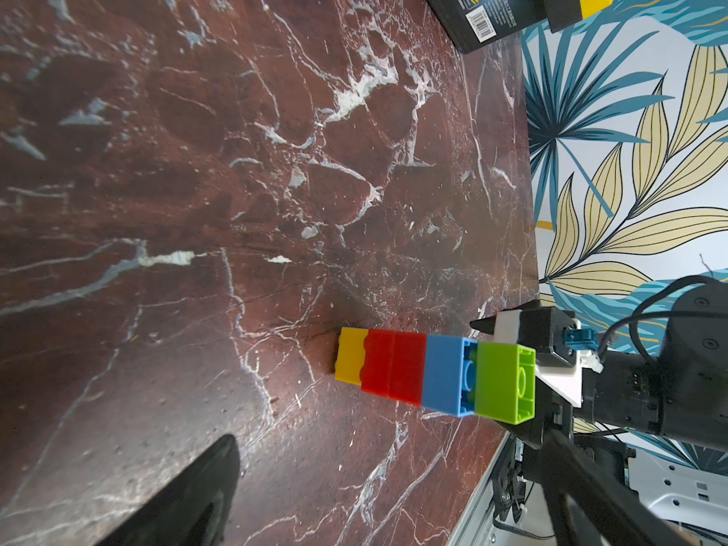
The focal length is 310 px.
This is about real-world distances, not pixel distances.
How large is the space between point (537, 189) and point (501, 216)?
0.28 meters

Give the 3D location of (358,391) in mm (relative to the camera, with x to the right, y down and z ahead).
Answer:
(-3, 82, 226)

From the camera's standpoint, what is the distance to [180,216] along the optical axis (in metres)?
0.15

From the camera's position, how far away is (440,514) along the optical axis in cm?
30.5

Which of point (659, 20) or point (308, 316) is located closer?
point (308, 316)

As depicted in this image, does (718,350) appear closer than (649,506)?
Yes

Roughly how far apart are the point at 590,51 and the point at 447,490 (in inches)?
30.59

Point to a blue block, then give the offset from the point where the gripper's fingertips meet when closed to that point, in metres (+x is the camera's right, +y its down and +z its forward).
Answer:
(435, 374), offset (0.025, -0.006, 0.044)

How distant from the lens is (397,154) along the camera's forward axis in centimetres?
27.3

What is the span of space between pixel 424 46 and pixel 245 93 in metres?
0.23

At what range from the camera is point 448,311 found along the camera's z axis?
334 millimetres

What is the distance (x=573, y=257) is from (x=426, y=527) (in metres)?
0.61

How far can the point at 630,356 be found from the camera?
23.6cm

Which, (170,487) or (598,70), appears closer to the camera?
(170,487)

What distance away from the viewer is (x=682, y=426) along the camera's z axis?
203mm

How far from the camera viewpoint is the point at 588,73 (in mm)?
584

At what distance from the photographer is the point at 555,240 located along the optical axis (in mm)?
668

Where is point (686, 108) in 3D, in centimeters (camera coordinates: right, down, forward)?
(57.7, -27.4, 49.5)
